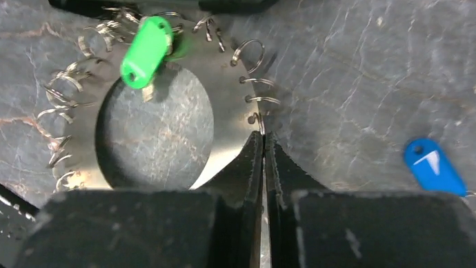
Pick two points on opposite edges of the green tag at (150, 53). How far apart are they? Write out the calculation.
Physical size ≈ 2.1 cm
Edge pixels: (131, 44), (162, 60)
Size in the image = √((162 - 131)² + (60 - 44)²) = 35 px
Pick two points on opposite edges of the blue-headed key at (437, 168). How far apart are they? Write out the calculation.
Physical size ≈ 2.1 cm
Edge pixels: (419, 182), (448, 161)
Size in the image = √((448 - 419)² + (182 - 161)²) = 36 px
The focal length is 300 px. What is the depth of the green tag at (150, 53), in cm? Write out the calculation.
Distance = focal length × physical size / size in the image = 300 × 2.1 / 35 = 18.0 cm
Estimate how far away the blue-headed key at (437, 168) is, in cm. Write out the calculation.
Distance = focal length × physical size / size in the image = 300 × 2.1 / 36 = 17.5 cm
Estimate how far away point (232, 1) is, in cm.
16.4
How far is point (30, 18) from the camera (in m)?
0.207
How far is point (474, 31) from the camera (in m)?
0.185
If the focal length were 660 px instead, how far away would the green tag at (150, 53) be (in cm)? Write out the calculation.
Distance = focal length × physical size / size in the image = 660 × 2.1 / 35 = 39.6 cm
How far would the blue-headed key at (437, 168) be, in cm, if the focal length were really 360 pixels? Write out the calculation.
Distance = focal length × physical size / size in the image = 360 × 2.1 / 36 = 21.0 cm
